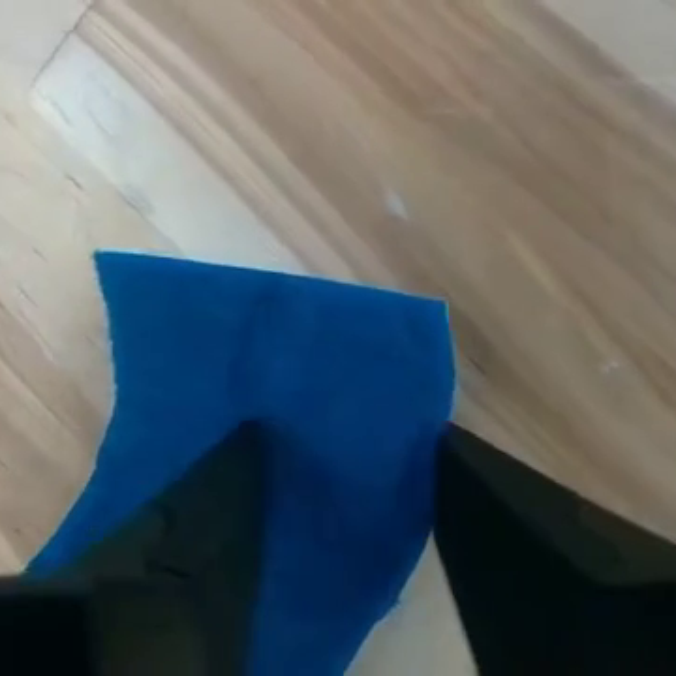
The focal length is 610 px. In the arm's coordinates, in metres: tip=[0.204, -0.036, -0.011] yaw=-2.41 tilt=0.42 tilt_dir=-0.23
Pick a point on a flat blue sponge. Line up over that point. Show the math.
Flat blue sponge: pixel (284, 451)
Spot straight below the gripper: (354, 442)
Gap right in the picture ~ -0.010 m
Gap up in the picture ~ -0.001 m
Picture right, in the arm's axes = (cos(yaw), sin(yaw)) = (cos(-2.41), sin(-2.41)) = (-0.744, -0.668)
Picture up, in the arm's axes = (-sin(yaw), cos(yaw)) = (0.668, -0.744)
Move = gap right * picture right + gap up * picture up = -0.010 * (-0.744, -0.668) + (-0.001) * (0.668, -0.744) = (0.007, 0.007) m
Goal = tip + move = (0.204, -0.036) + (0.007, 0.007) = (0.211, -0.029) m
Distance to move = sqrt(0.007**2 + 0.007**2) = 0.010 m
Lined up before moving (within 0.02 m)? 0.010 < 0.02, so yes
